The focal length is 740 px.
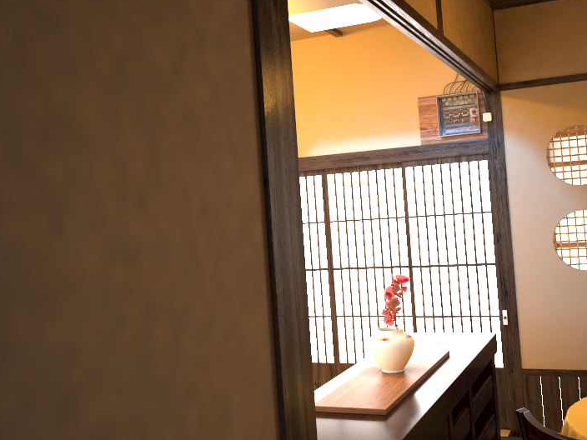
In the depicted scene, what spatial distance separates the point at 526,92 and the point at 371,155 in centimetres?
123

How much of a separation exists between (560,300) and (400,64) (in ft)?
6.84

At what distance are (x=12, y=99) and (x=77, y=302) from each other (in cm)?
31

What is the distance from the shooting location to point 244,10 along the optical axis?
5.51 feet

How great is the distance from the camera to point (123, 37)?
1253mm

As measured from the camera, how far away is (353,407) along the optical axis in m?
2.52

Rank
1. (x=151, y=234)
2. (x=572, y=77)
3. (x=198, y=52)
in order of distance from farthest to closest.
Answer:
(x=572, y=77)
(x=198, y=52)
(x=151, y=234)

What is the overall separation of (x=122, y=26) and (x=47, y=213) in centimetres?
38

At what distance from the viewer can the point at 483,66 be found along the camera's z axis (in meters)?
4.76

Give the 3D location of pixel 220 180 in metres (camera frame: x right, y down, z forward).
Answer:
(-0.15, -0.08, 1.53)

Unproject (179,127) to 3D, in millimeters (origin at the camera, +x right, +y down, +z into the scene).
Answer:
(-217, -176, 1401)

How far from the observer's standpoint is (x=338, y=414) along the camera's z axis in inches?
99.0

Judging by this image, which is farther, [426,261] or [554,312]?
[426,261]

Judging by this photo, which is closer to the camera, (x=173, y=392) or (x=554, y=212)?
(x=173, y=392)

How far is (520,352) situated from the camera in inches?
211

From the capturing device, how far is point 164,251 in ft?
4.37

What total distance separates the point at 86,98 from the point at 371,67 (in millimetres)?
4762

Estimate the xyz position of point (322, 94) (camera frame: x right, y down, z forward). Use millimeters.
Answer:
(230, -1007, 5890)

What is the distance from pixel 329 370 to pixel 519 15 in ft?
10.1

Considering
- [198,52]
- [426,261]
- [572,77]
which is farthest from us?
[426,261]

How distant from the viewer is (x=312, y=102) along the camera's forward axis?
5.93 metres

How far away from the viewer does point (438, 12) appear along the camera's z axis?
3563mm

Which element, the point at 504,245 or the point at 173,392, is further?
the point at 504,245
